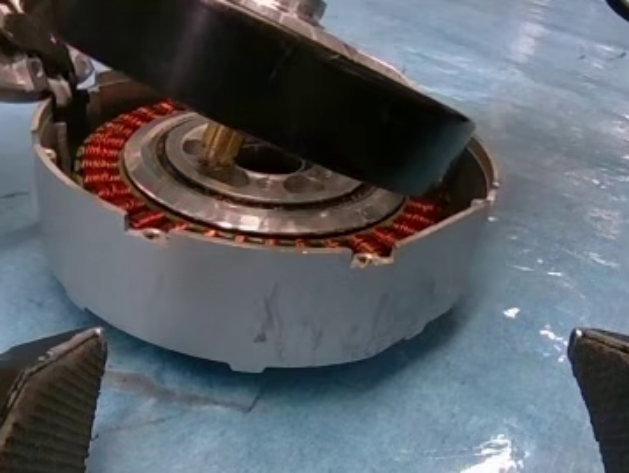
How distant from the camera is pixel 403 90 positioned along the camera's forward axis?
0.345ft

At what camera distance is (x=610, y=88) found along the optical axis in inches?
13.44

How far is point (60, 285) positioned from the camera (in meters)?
0.142

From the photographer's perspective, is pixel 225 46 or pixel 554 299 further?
pixel 554 299

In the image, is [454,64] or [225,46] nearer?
[225,46]

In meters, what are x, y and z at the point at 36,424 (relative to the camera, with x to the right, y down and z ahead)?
(-0.031, 0.021, 0.075)

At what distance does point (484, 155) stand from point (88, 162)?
80 millimetres

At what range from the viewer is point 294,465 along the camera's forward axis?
0.368ft

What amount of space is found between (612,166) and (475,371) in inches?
5.72

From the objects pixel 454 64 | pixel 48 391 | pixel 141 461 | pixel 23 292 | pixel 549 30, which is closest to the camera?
pixel 48 391

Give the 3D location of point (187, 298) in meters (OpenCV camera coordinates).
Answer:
(-0.021, 0.010, 0.112)

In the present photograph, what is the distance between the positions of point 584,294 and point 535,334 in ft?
0.089

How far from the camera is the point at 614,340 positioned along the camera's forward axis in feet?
0.301

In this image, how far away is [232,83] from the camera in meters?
0.099

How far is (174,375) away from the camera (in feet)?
0.411

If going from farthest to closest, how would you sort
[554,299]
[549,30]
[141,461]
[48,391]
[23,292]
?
[549,30] > [554,299] > [23,292] > [141,461] > [48,391]

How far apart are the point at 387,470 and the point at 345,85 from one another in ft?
0.207

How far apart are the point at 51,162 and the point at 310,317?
0.052 metres

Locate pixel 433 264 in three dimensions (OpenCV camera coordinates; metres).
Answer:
(0.021, 0.005, 0.123)

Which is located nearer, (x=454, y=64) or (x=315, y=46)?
(x=315, y=46)

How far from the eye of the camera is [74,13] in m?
0.097

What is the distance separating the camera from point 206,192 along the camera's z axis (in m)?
0.129

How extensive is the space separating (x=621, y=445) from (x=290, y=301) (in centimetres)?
5.2
